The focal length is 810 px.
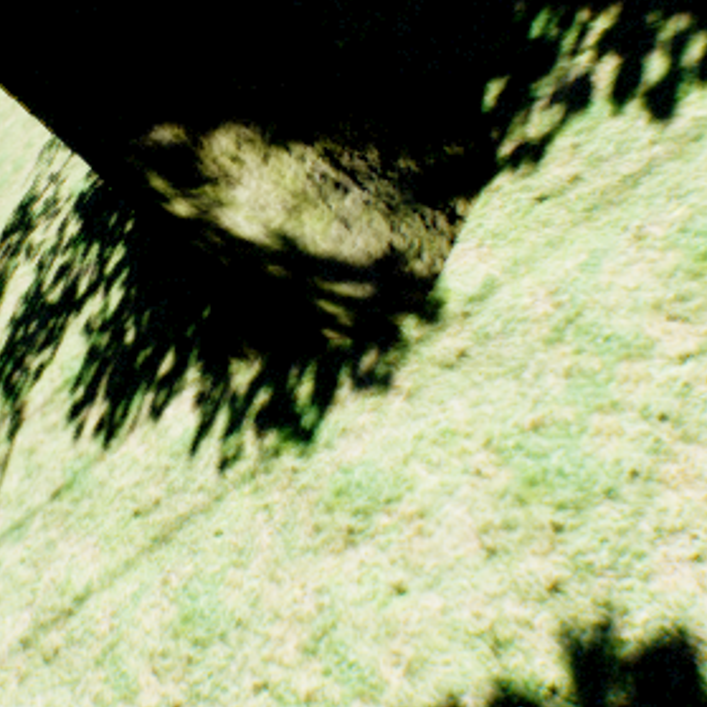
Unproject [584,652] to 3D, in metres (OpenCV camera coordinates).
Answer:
(0.97, 1.29, 4.30)

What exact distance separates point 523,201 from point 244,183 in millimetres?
1962

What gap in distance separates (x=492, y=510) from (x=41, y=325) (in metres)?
6.94

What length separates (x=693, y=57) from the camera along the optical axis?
17.9 feet

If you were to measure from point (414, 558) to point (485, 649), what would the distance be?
2.09 ft

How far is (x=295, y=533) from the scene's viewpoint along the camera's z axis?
224 inches

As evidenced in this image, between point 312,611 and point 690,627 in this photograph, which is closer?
point 690,627

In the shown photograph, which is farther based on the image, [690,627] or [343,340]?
[343,340]

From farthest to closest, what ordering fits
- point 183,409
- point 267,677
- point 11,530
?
point 11,530 > point 183,409 > point 267,677

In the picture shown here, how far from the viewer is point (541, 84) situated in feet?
20.4

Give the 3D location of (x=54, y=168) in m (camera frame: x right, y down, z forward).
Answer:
(-5.05, -3.09, 12.80)

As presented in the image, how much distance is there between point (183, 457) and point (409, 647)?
266 centimetres

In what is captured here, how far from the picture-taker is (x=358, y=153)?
543 cm

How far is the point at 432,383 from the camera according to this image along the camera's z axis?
5552 mm

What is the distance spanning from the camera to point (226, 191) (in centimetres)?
504

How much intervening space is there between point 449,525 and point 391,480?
1.71 ft

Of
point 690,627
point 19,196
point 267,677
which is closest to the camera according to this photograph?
point 690,627

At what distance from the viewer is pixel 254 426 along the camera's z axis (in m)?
6.43

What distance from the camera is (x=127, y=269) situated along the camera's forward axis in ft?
29.9

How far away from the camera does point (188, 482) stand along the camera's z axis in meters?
6.61

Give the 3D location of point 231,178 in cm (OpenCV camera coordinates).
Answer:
(-77, -111, 500)

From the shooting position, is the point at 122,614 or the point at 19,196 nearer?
the point at 122,614

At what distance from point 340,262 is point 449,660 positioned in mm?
2360
